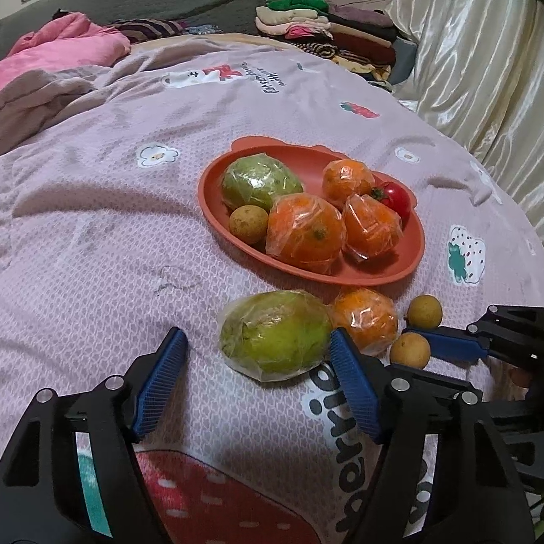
Prompt: in the photo, does the plastic-wrapped green fruit @ (x=273, y=335) have to go down or up to get to the orange plate @ (x=306, y=162)?
Response: up

Prompt: Answer farther or closer: relative to the camera, which way must the orange plate @ (x=306, y=162) move to reach the plastic-wrapped green fruit @ (x=273, y=335)?
Response: closer

Prompt: Compared with 20 mm, is the plastic-wrapped green fruit @ (x=273, y=335) wider? Write 1 for yes and 0 for no.
Response: 1

